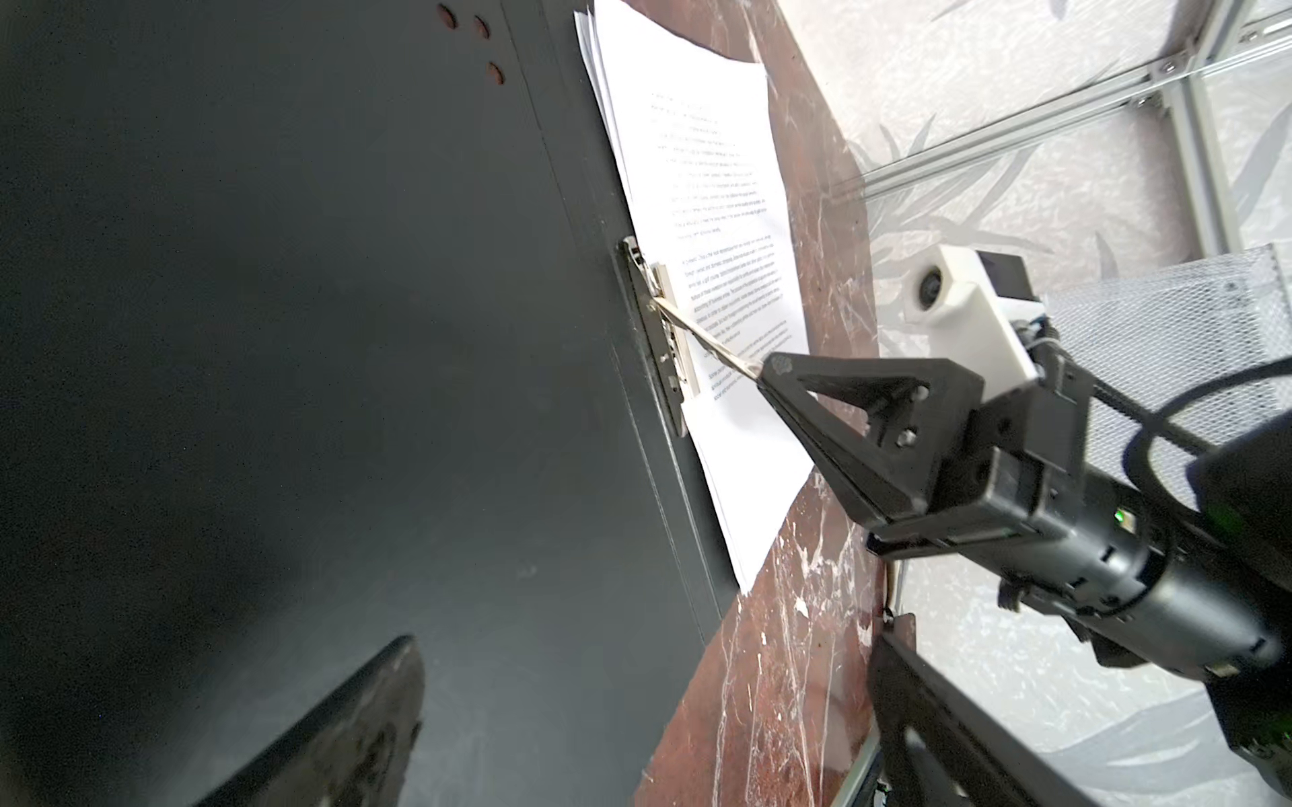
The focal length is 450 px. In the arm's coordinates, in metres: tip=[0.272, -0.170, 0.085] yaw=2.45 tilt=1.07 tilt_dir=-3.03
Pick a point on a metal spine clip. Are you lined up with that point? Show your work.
Metal spine clip: at (663, 335)
Where the gripper would land if lowered straight down: (449, 616)
Error right in the image ≈ 0.106 m
Error up in the image ≈ 0.114 m
Image right, in the arm's axes = (cos(yaw), sin(yaw)) = (cos(2.45), sin(2.45)) = (-0.770, 0.638)
Image up, in the arm's axes = (-sin(yaw), cos(yaw)) = (-0.638, -0.770)
Move = error right × image right + error up × image up = 0.106 × (-0.770, 0.638) + 0.114 × (-0.638, -0.770) = (-0.154, -0.020) m
New position = tip + move = (0.272, -0.170) + (-0.154, -0.020) = (0.118, -0.190) m
Length of the move = √((-0.154)² + (-0.020)²) = 0.155 m
Lined up (within 0.02 m)? 0.155 ≥ 0.02, so no
